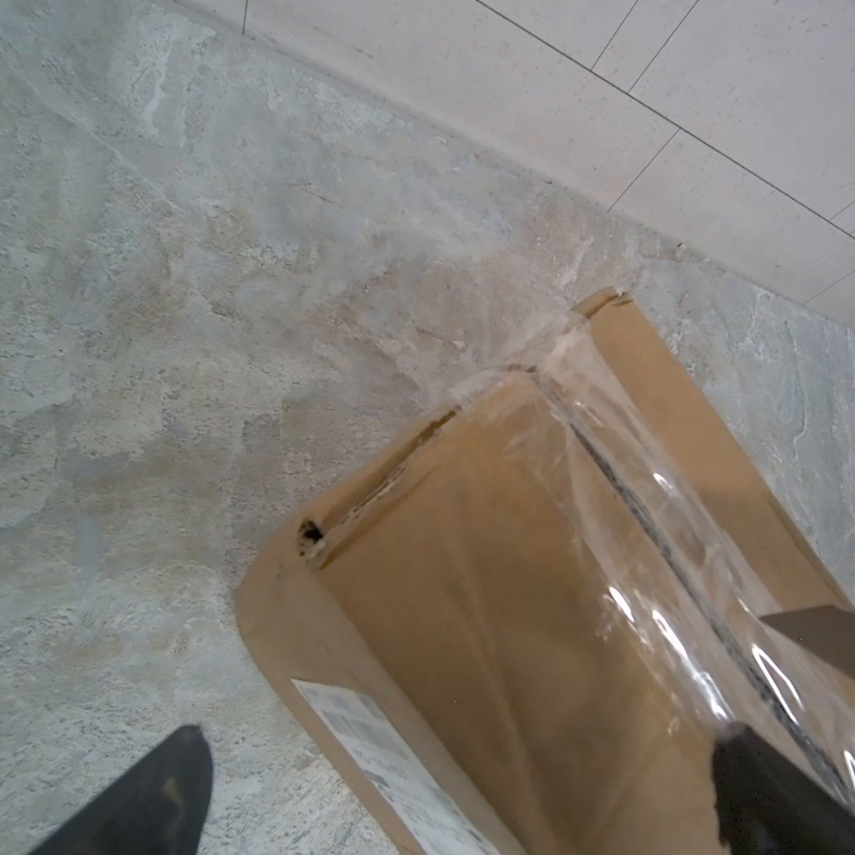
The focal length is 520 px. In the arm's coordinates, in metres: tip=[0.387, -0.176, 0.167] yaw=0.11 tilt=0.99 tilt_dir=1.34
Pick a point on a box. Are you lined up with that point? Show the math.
Box: at (503, 634)
Going straight down, the gripper lands at: (455, 755)
Offset right in the image ≈ 0.008 m
Offset up in the image ≈ 0.019 m
Image right, in the arm's axes = (cos(yaw), sin(yaw)) = (cos(0.11), sin(0.11)) = (0.994, 0.110)
Image up, in the arm's axes = (-sin(yaw), cos(yaw)) = (-0.110, 0.994)
Move = offset right · image right + offset up · image up = 0.008 · (0.994, 0.110) + 0.019 · (-0.110, 0.994) = (0.006, 0.020) m
Target = tip + move = (0.387, -0.176) + (0.006, 0.020) = (0.393, -0.156) m
Distance to move = √(0.006² + 0.020²) = 0.021 m
Lined up (within 0.02 m)? 0.021 ≥ 0.02, so no
